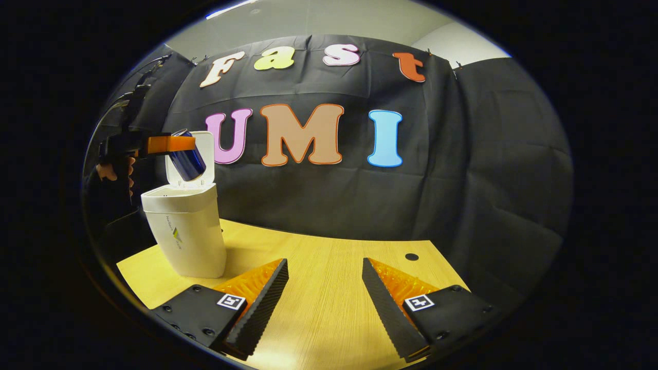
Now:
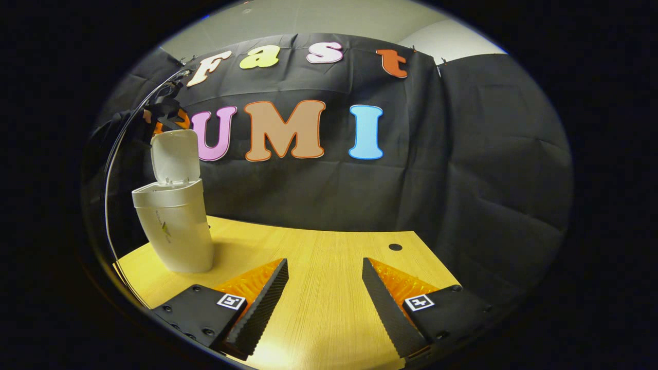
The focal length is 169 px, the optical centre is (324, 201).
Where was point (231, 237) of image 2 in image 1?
[244, 242]
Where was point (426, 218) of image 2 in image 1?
[443, 228]
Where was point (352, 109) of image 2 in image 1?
[371, 114]
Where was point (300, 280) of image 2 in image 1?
[314, 291]
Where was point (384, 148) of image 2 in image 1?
[404, 155]
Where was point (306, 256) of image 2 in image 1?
[321, 263]
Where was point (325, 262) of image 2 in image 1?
[341, 272]
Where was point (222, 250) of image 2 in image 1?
[235, 255]
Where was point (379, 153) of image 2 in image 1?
[398, 160]
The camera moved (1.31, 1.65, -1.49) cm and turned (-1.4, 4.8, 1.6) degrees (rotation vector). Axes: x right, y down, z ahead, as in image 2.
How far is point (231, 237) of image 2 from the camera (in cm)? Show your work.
Match in image 1: (244, 242)
Lens distortion: too large to triangulate
Depth ~ 56.7 cm
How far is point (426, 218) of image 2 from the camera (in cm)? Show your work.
Match in image 1: (443, 228)
Lens distortion: too large to triangulate
Depth ~ 75.5 cm
